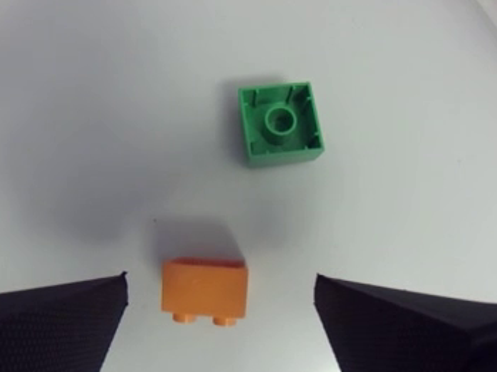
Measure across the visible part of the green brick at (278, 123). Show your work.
Physical span ≈ 3.2 cm
Opposite edges: (244, 128), (316, 119)
Span in the image = sqrt((316 - 244)^2 + (128 - 119)^2) = 73 px
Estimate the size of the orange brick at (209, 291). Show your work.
Physical span ≈ 3.0 cm
Opposite edges: (162, 288), (245, 294)
Span in the image = sqrt((245 - 162)^2 + (294 - 288)^2) = 83 px
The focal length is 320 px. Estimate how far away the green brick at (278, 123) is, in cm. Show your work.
Distance from the camera = focal length * physical span / span in the image = 320 * 3.2 / 73 = 14.0 cm
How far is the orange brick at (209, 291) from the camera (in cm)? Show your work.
Distance from the camera = focal length * physical span / span in the image = 320 * 3.0 / 83 = 11.6 cm
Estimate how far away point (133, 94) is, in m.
0.157
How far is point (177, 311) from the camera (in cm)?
11.5
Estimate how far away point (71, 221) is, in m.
0.152
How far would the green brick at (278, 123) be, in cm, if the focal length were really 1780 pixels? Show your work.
Distance from the camera = focal length * physical span / span in the image = 1780 * 3.2 / 73 = 78.0 cm
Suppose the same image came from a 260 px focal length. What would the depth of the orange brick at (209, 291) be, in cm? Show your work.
Distance from the camera = focal length * physical span / span in the image = 260 * 3.0 / 83 = 9.4 cm
